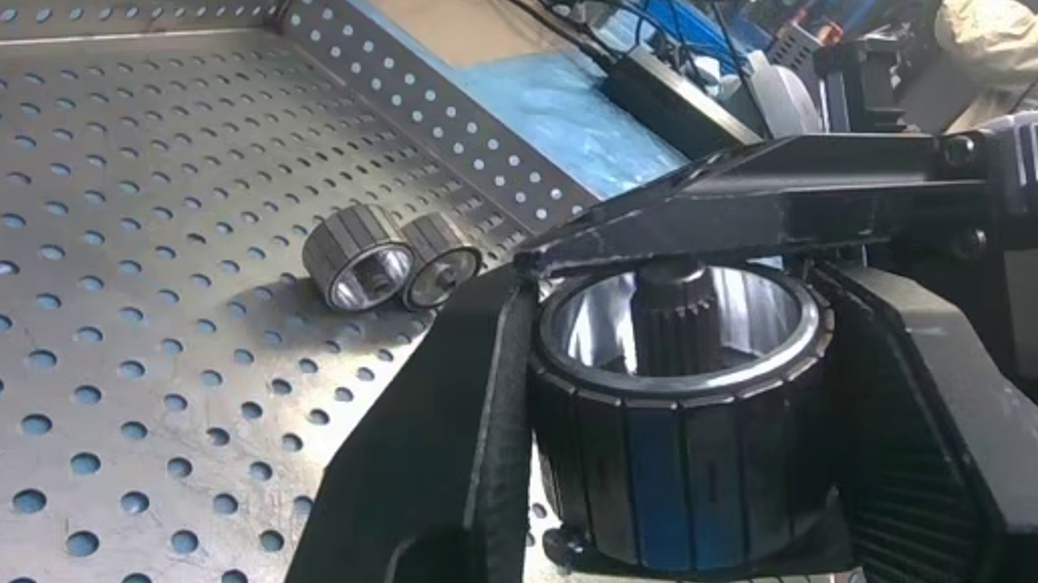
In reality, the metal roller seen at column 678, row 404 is 31 millimetres wide.
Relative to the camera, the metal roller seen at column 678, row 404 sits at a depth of 75 millimetres.
